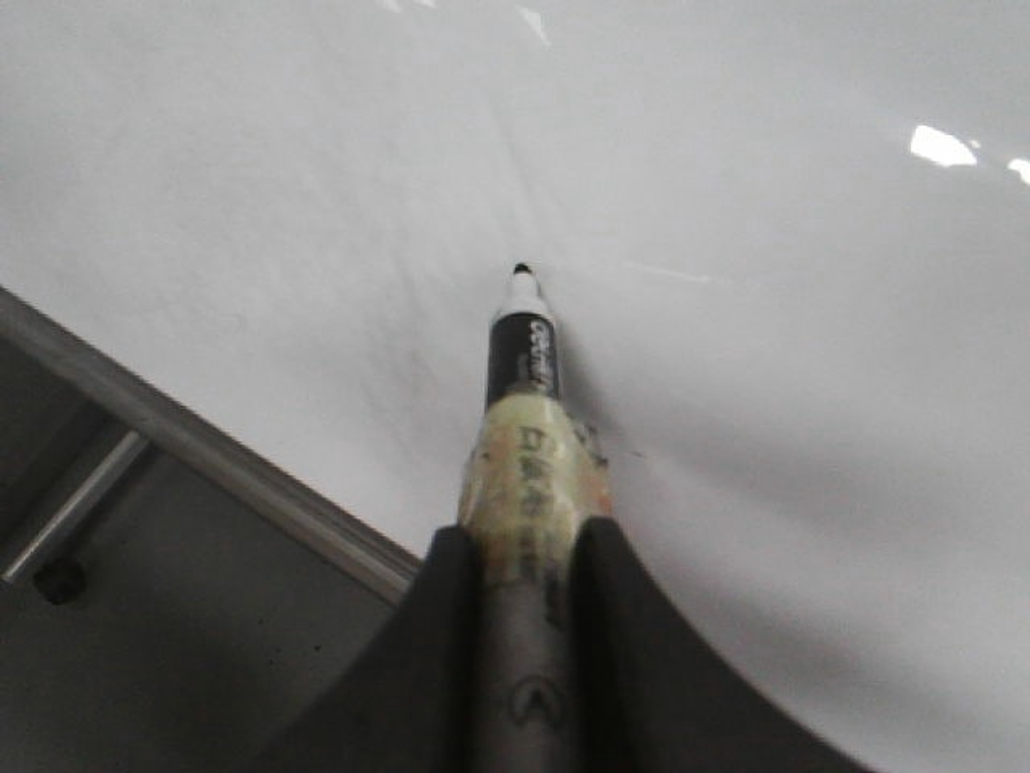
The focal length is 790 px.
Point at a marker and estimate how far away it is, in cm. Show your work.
Position in the image: (535, 474)
Edge pixels: (459, 518), (585, 518)
Size in the image = 585 − 459 = 126 px
True size ≈ 1.8 cm
Distance from the camera = focal length × true size ÷ size in the image = 790 × 1.8 ÷ 126 = 11.3 cm
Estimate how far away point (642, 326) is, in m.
0.177
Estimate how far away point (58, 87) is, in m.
0.249
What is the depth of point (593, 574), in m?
0.096
